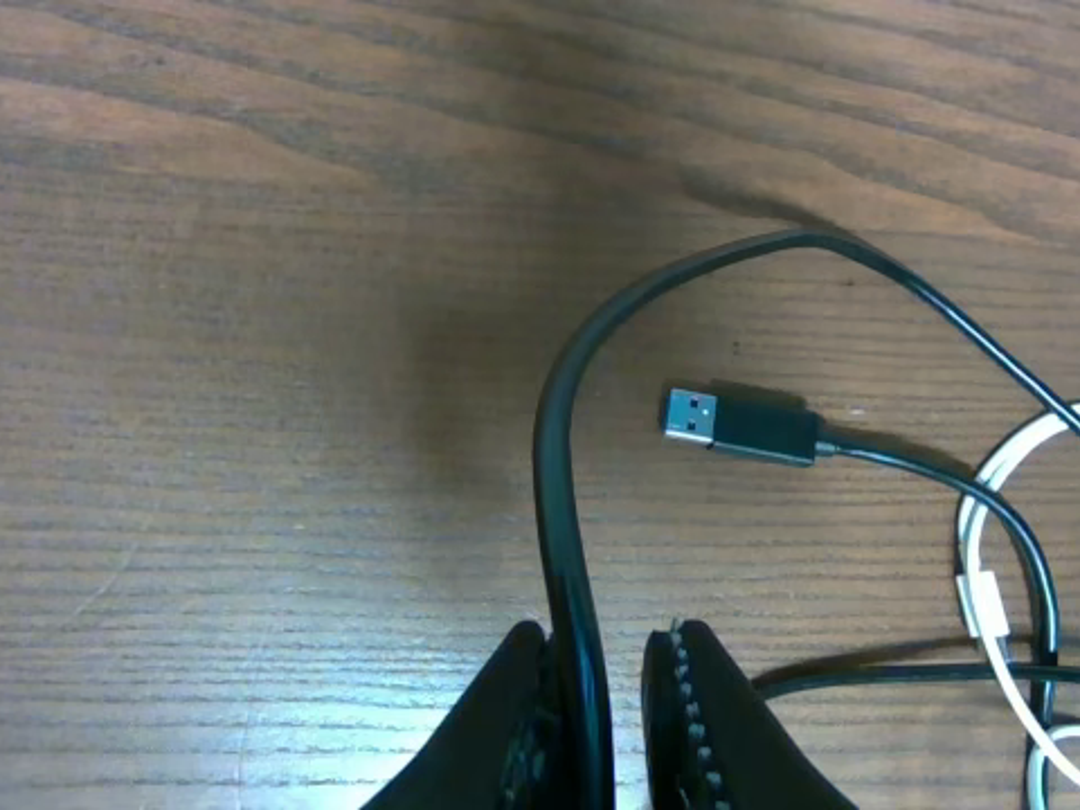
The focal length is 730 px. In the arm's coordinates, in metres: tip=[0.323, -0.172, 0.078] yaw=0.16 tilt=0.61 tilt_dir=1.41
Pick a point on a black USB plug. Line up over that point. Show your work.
Black USB plug: at (739, 421)
Going straight down, the gripper lands at: (533, 583)
Offset right in the image ≈ 0.051 m
Offset up in the image ≈ 0.040 m
Image right, in the arm's axes = (cos(yaw), sin(yaw)) = (cos(0.16), sin(0.16)) = (0.987, 0.159)
Image up, in the arm's axes = (-sin(yaw), cos(yaw)) = (-0.159, 0.987)
Move = offset right × image right + offset up × image up = 0.051 × (0.987, 0.159) + 0.040 × (-0.159, 0.987) = (0.044, 0.048) m
Target = tip + move = (0.323, -0.172) + (0.044, 0.048) = (0.367, -0.124) m
Distance to move = √(0.044² + 0.048²) = 0.065 m
Lined up before moving (within 0.02 m)? 0.065 ≥ 0.02, so no
